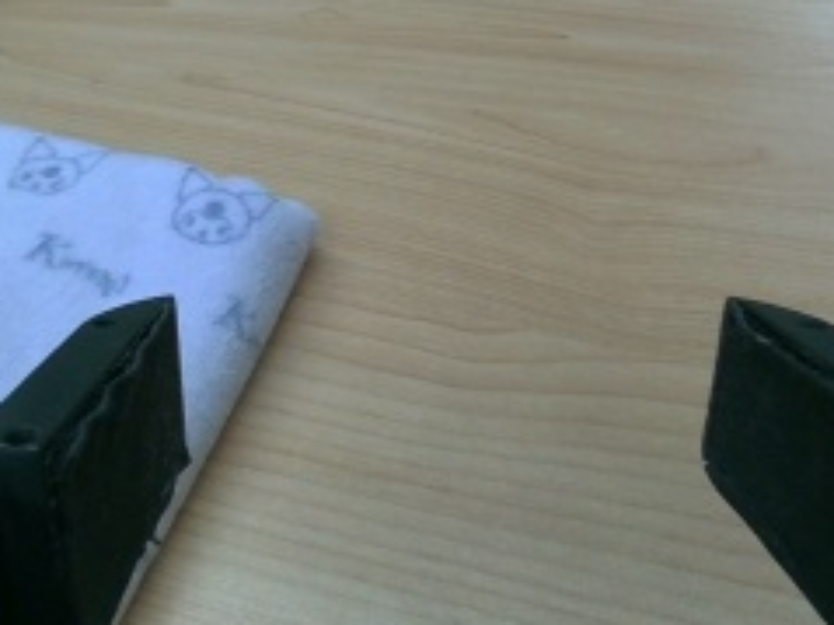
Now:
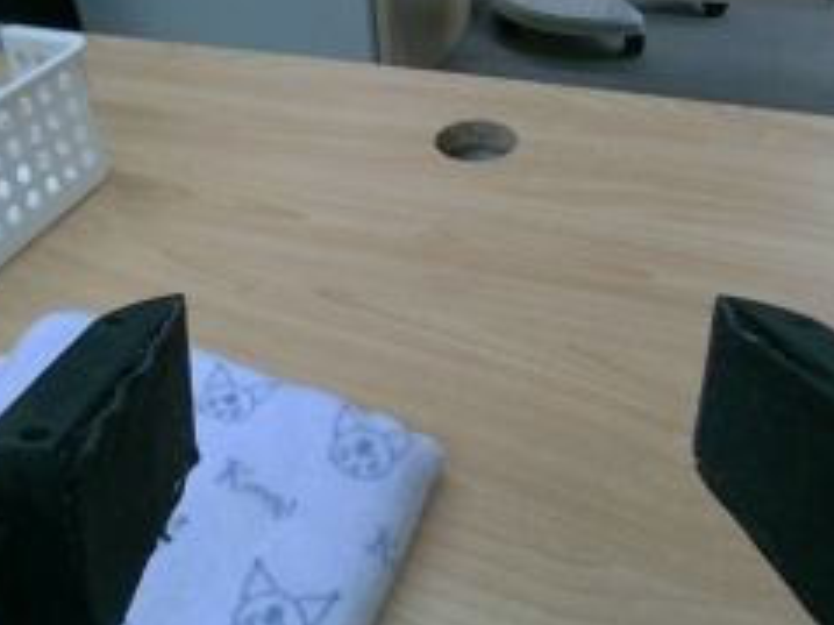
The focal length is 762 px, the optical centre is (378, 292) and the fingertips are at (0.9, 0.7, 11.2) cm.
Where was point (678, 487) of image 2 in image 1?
[595, 245]
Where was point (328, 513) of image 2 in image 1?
[168, 284]
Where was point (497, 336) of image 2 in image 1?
[389, 108]
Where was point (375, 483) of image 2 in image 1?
[227, 247]
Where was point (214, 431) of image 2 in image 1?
[25, 205]
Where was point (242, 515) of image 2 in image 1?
[59, 294]
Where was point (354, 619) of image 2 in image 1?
[199, 400]
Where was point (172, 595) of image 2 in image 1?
out of view
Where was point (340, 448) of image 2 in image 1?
[184, 213]
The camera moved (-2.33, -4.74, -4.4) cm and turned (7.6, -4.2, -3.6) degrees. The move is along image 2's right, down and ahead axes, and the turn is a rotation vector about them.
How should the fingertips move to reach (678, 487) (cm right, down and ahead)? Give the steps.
In image 1: (595, 245)
Lens distortion: small
With the camera's turn undone = (595, 245) rotated by (-7.6, 4.2, 3.6) degrees = (657, 362)
Parallax in y = 362 - 487 = -125 px
Pixels from centre = 362 - 292 = 70 px
Depth = (focal length * move down - pixels from centre * move ahead) / parallax = (762 * (-4.74) - 70 * (-4.4)) / (-125) = (-3611.88 - (-308)) / (-125) = -3303.88 / (-125) = 26.4 cm
Right of the camera = (x - centre x) * depth / focal length = (678 - 378) * 26.4 / 762 = 10.4 cm
Down from the camera = (y - centre y) * depth / focal length = (487 - 292) * 26.4 / 762 = 6.8 cm
Offset = (right, down, depth) - fingertips = (10.4, 6.8, 26.4) - (0.9, 0.7, 11.2) = (9.5, 6.1, 15.2) cm
Would the fingertips close on that exact spot? no
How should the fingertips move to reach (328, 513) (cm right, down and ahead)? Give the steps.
In image 1: (168, 284)
Lens distortion: small
With the camera's turn undone = (168, 284) rotated by (-7.6, 4.2, 3.6) degrees = (224, 373)
Parallax in y = 373 - 513 = -140 px
Pixels from centre = 373 - 292 = 81 px
Depth = (focal length * move down - pixels from centre * move ahead) / parallax = (762 * (-4.74) - 81 * (-4.4)) / (-140) = (-3611.88 - (-356.4)) / (-140) = -3255.48 / (-140) = 23.3 cm
Right of the camera = (x - centre x) * depth / focal length = (328 - 378) * 23.3 / 762 = -1.5 cm
Down from the camera = (y - centre y) * depth / focal length = (513 - 292) * 23.3 / 762 = 6.8 cm
Offset = (right, down, depth) - fingertips = (-1.5, 6.8, 23.3) - (0.9, 0.7, 11.2) = (-2.4, 6.1, 12.1) cm
Would the fingertips close on that exact spot? no
